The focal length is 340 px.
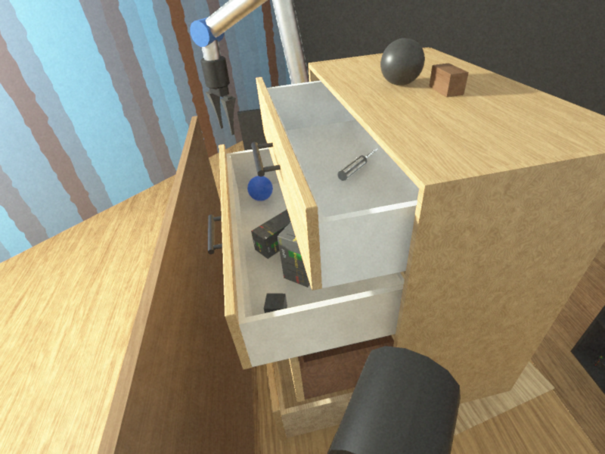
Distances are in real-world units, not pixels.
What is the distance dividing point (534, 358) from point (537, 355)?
0.03 m

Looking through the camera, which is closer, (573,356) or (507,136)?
(507,136)

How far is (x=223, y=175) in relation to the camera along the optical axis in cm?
64.8

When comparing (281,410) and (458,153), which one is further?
(281,410)

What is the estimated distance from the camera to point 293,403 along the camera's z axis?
0.68 metres

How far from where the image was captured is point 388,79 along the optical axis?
53.8 cm

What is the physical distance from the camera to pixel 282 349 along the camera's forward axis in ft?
1.50

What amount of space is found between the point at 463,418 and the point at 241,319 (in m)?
0.51

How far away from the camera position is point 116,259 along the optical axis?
2.41 m

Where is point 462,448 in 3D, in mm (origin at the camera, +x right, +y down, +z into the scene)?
(283, 391, 606)

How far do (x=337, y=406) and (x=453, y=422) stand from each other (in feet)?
1.08

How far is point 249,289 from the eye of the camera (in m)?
0.57

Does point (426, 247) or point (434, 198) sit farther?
point (426, 247)

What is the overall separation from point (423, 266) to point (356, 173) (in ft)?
0.81

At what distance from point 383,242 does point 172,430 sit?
0.50 metres

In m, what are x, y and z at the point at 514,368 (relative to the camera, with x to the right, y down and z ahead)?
(0.381, 0.255, 0.616)

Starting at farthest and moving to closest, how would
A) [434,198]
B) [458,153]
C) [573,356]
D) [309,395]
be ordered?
1. [573,356]
2. [309,395]
3. [458,153]
4. [434,198]

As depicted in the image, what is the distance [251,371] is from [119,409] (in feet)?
4.31

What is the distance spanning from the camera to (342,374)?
53.2cm

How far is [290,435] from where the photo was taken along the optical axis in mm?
626

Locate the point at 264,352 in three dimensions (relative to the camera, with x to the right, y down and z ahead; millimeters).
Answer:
(-51, 167, 454)

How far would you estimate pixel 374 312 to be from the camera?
0.45 m

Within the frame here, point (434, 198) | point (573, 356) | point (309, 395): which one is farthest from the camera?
point (573, 356)
